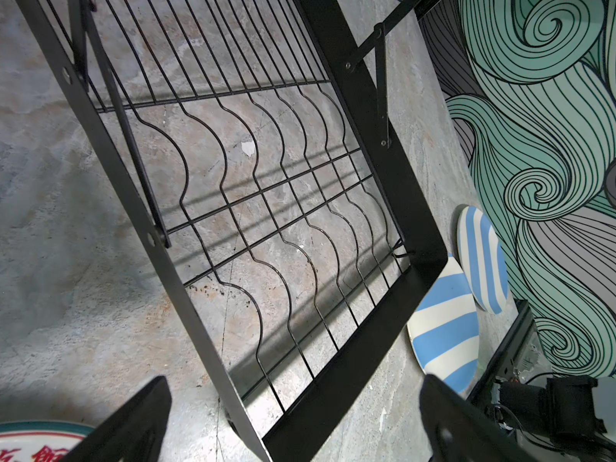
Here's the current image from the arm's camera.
**At what distance from the camera does the spot at (203, 66) appear? Tell me briefly.**
It's about 239 millimeters away.

**Determine whether the spot at (243, 387) is located at a distance greater than 360 millimeters from the camera. (Y/N)**
N

**distance from camera to the spot at (184, 421)? Tell me briefly.**
The spot at (184, 421) sits about 178 millimeters away.

